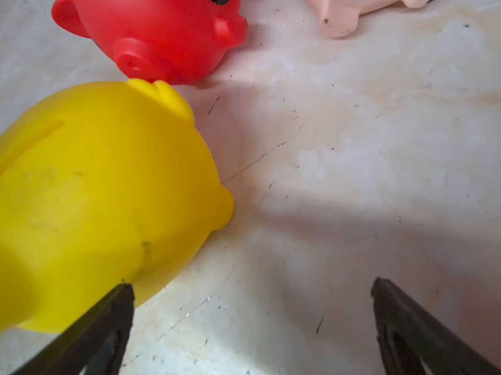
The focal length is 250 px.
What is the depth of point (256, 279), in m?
0.147
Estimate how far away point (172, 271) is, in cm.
11.3
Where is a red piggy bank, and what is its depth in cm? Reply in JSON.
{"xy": [153, 0], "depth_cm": 13.8}
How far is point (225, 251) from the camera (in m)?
0.158
